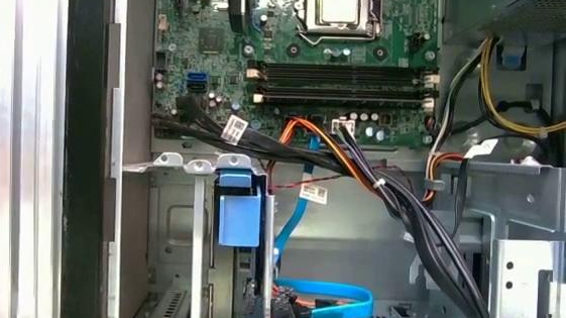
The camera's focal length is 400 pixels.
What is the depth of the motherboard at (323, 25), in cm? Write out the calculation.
True size ≈ 24.2 cm
Opposite edges: (157, 21), (437, 29)
Size in pixels = √((437 − 157)² + (29 − 21)²) = 280 px
Depth = focal length × true size ÷ size in pixels = 400 × 24.2 ÷ 280 = 34.6 cm
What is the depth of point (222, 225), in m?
0.206
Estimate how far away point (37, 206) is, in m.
0.366
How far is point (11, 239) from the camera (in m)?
0.367
